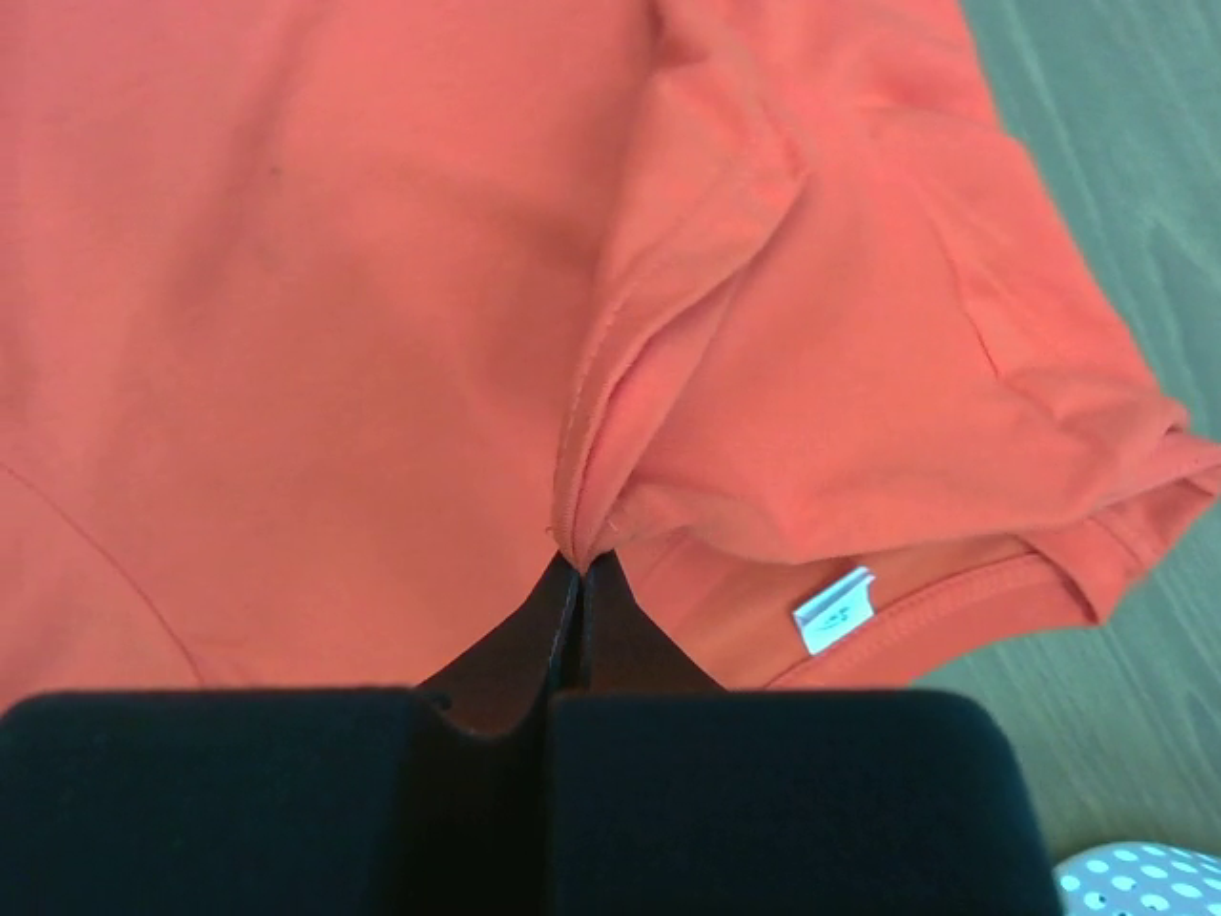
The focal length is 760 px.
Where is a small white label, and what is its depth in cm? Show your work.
Position in the image: (842, 605)
Endpoints: (802, 634), (867, 592)
Size in the image = √((867 − 802)² + (634 − 592)²) = 77 px
Physical size ≈ 2.6 cm
Depth = focal length × physical size / size in the image = 760 × 2.6 / 77 = 25.7 cm
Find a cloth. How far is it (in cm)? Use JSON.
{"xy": [395, 300], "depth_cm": 22.0}
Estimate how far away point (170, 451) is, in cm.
21.5
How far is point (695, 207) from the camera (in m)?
0.194
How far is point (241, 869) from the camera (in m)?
0.029
